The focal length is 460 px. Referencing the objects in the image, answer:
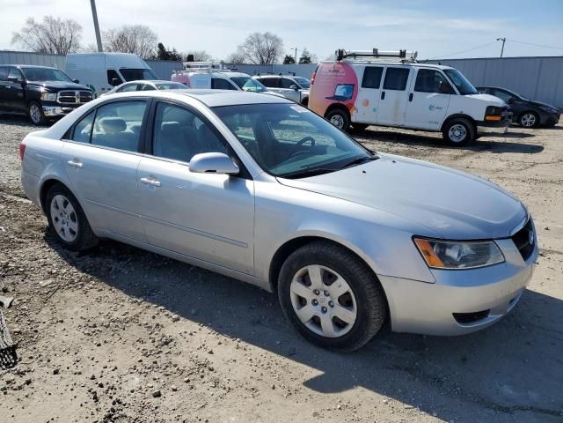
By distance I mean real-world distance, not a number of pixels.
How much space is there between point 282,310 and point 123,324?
1.17m

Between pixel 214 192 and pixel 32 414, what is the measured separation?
1710mm

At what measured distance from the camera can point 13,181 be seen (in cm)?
726

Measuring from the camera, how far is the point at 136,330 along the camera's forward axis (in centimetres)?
329

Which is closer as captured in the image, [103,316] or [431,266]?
[431,266]

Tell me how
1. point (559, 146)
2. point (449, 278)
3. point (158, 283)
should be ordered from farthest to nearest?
point (559, 146) → point (158, 283) → point (449, 278)

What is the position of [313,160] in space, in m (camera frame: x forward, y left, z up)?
(3.55, -0.25, 0.39)

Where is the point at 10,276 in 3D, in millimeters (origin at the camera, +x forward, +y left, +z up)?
(4062, 2393, -570)

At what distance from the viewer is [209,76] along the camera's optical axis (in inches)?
642

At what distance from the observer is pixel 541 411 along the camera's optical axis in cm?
253

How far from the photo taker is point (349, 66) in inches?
527

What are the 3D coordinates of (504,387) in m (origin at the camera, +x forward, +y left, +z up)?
(2.71, -1.31, -1.03)

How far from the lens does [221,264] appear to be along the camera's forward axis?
135 inches

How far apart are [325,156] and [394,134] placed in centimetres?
1147

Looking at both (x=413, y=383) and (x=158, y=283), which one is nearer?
(x=413, y=383)

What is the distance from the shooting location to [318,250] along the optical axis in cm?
287

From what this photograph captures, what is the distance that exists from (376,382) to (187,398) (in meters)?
1.11

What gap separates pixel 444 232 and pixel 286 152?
1.43 meters

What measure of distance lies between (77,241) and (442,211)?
3367mm

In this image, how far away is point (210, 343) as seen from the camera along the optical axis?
3.15m

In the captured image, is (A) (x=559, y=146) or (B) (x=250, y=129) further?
(A) (x=559, y=146)

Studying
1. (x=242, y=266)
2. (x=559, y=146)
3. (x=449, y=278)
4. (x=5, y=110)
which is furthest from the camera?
(x=5, y=110)

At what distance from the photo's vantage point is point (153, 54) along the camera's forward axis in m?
62.7
